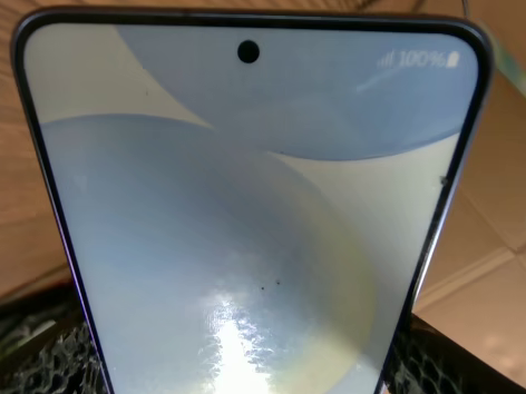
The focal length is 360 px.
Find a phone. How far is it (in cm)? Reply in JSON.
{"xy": [253, 136], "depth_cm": 6.4}
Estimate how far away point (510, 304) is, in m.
0.797
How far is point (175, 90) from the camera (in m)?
0.060
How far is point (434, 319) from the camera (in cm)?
85.4
